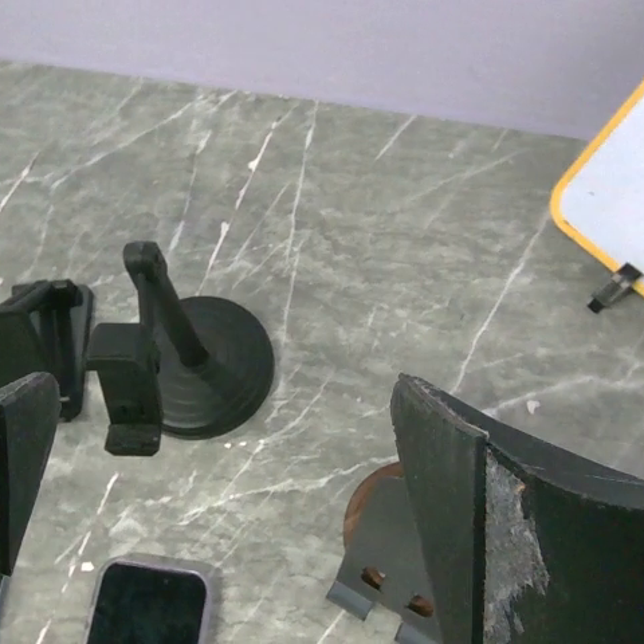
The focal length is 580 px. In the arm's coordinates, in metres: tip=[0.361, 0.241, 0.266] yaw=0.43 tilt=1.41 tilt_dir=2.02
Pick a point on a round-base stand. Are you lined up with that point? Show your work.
Round-base stand: at (204, 357)
Going straight down, the gripper lands at: (296, 554)
Error right in the picture ~ -0.059 m
Error up in the picture ~ 0.132 m
Picture right, in the arm's axes = (cos(yaw), sin(yaw)) = (cos(0.43), sin(0.43)) = (0.909, 0.417)
Picture up, in the arm's axes = (-sin(yaw), cos(yaw)) = (-0.417, 0.909)
Move = error right * picture right + error up * picture up = -0.059 * (0.909, 0.417) + 0.132 * (-0.417, 0.909) = (-0.109, 0.095) m
Goal = tip + move = (0.361, 0.241) + (-0.109, 0.095) = (0.252, 0.336) m
Distance to move = sqrt((-0.109)**2 + 0.095**2) = 0.145 m
Lined up (within 0.02 m)? 0.145 >= 0.02, so no
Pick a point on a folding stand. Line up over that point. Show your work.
Folding stand: at (12, 342)
Going straight down, the gripper lands at: (296, 554)
Error right in the picture ~ -0.176 m
Error up in the picture ~ 0.123 m
Picture right, in the arm's axes = (cos(yaw), sin(yaw)) = (cos(0.43), sin(0.43)) = (0.909, 0.417)
Picture up, in the arm's axes = (-sin(yaw), cos(yaw)) = (-0.417, 0.909)
Move = error right * picture right + error up * picture up = -0.176 * (0.909, 0.417) + 0.123 * (-0.417, 0.909) = (-0.211, 0.038) m
Goal = tip + move = (0.361, 0.241) + (-0.211, 0.038) = (0.150, 0.279) m
Distance to move = sqrt((-0.211)**2 + 0.038**2) = 0.214 m
Lined up before the move (within 0.02 m)? 0.214 >= 0.02, so no
